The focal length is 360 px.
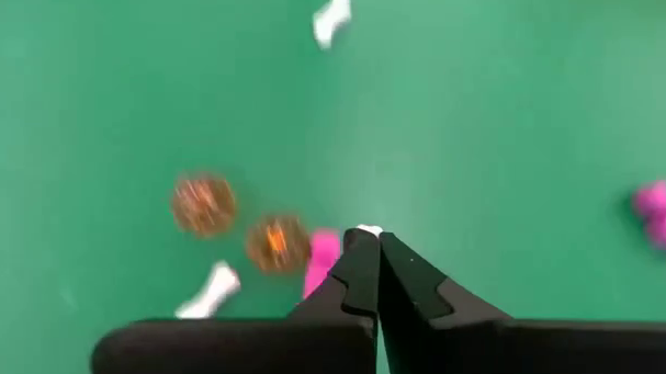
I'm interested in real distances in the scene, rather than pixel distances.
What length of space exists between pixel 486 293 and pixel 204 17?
187mm

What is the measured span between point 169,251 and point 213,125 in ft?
0.19

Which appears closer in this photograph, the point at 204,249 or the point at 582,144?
the point at 204,249

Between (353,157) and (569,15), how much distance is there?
15.5cm

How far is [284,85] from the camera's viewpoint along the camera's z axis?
0.17m

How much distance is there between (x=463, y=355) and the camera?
0.04 metres

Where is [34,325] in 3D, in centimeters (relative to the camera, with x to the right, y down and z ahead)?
(-11.0, 5.1, 13.5)

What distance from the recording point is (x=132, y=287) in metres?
0.14

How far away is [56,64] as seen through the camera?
0.551 feet

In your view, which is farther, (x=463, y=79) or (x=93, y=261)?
(x=463, y=79)

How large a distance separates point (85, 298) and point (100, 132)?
0.07 m

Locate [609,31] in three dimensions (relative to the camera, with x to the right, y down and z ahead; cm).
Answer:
(15.8, -8.9, 19.5)

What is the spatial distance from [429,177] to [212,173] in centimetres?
9.6

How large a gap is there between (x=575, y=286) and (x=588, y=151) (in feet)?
0.22

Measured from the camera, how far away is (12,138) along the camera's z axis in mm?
156

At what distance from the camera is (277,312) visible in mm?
141

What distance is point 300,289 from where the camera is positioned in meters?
0.14

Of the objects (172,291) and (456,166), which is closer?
(172,291)

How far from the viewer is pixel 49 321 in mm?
135

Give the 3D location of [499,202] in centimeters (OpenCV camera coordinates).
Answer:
(7.6, 0.7, 16.0)

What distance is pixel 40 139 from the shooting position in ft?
0.51
